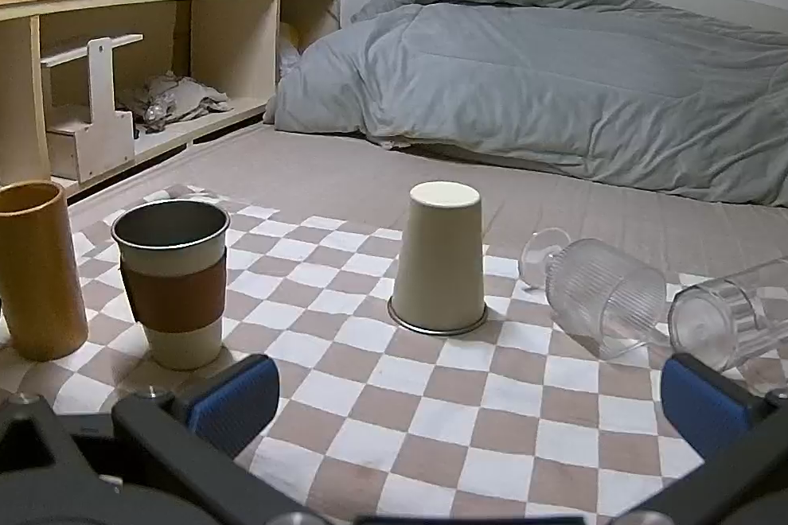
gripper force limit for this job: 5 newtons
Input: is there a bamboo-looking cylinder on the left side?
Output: yes, a tan bamboo-looking cylinder is standing at the left edge.
Input: Which is at a greater distance from the camera, the cream cup at pixel (442, 257) or the checkered cloth at pixel (502, 424)?
Output: The cream cup
Input: Quick check: width of the cream cup at pixel (442, 257)? Write numbers in words.
Output: Seven centimetres
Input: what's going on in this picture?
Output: a gripper is facing a few cups and clear glasses on a checkered cloth, with a rumpled grey-green blanket and a wooden shelf behind them.
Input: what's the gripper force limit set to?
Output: the gripper force limit is 5 newtons.
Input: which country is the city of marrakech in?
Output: marrakech is in morocco.
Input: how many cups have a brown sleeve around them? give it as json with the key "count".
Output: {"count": 1}
